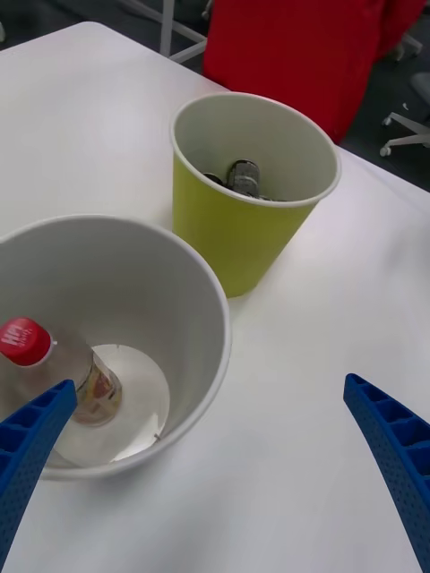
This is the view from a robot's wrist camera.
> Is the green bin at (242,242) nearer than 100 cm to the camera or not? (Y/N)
Y
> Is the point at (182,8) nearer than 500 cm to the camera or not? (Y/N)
Y
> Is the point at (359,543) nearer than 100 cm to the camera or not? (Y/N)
Y
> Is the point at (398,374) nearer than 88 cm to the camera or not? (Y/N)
Y
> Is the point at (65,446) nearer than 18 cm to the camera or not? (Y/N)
N
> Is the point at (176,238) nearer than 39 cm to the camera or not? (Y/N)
Y
